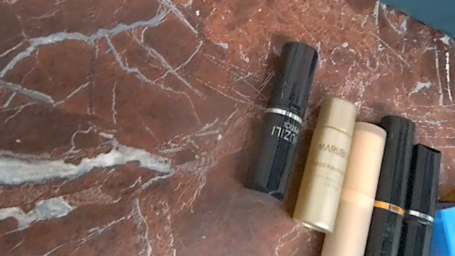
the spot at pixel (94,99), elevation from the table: 0 cm
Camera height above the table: 20 cm
